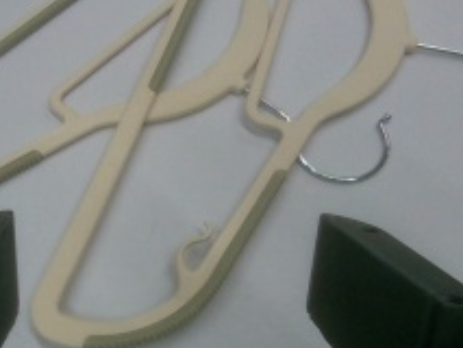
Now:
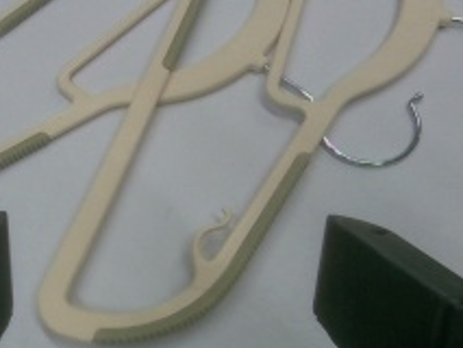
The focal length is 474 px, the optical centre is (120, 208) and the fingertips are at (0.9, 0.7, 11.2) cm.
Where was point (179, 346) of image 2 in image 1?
out of view
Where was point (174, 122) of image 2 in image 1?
[160, 141]
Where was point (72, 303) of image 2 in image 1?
[64, 312]
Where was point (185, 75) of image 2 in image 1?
[170, 96]
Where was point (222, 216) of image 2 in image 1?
[205, 229]
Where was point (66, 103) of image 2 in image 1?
[57, 123]
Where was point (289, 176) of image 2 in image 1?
[267, 192]
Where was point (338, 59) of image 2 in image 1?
[312, 82]
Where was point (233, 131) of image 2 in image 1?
[215, 149]
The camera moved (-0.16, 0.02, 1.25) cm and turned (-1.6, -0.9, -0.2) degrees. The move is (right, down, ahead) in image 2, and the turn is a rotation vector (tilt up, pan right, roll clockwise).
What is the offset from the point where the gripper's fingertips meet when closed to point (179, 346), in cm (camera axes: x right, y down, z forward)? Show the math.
Same point in image 1: out of view, so can't triangulate
Estimated depth ≈ 18.5 cm
Right of the camera = (x − centre x) × depth ÷ focal length = (179 − 120) × 18.5 ÷ 474 = 2.3 cm
Down from the camera = (y − centre y) × depth ÷ focal length = (346 − 208) × 18.5 ÷ 474 = 5.4 cm
From the fingertips = (right, down, depth) − fingertips = (2.3, 5.4, 18.5) − (0.9, 0.7, 11.2) = (1.4, 4.7, 7.3) cm
Between the fingers? no
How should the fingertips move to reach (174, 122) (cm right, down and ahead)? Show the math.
Same point in image 1: (160, 141)
Lens distortion: small
With the camera's turn undone = (160, 141) rotated by (1.6, 0.9, 0.2) degrees = (168, 127)
Shift in x = 168 − 174 = -6 px, too small to triangulate
Estimated depth ≈ 22.7 cm
Right of the camera = (x − centre x) × depth ÷ focal length = (174 − 120) × 22.7 ÷ 474 = 2.6 cm
Down from the camera = (y − centre y) × depth ÷ focal length = (122 − 208) × 22.7 ÷ 474 = -4.1 cm
From the fingertips = (right, down, depth) − fingertips = (2.6, -4.1, 22.7) − (0.9, 0.7, 11.2) = (1.7, -4.8, 11.5) cm
Between the fingers? no
